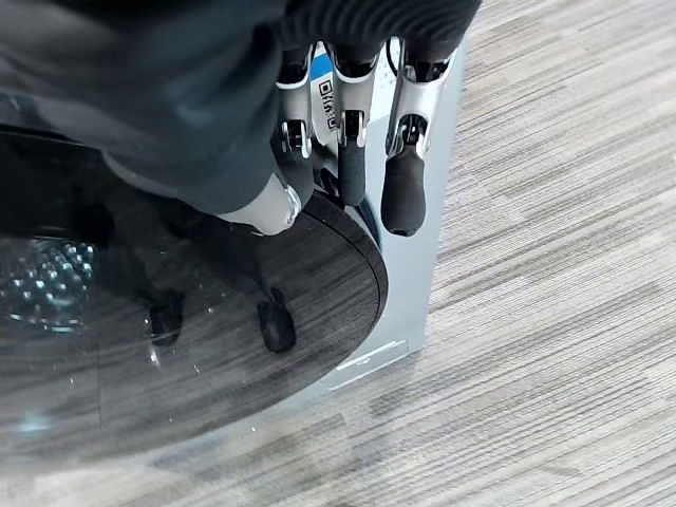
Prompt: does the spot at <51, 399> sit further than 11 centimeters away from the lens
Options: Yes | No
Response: Yes

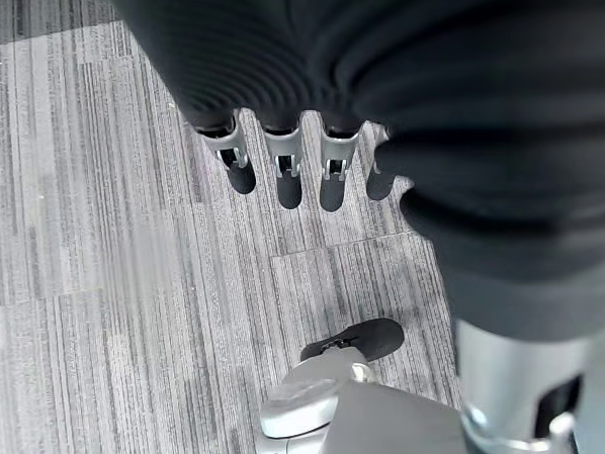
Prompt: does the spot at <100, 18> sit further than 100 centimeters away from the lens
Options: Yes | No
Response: No

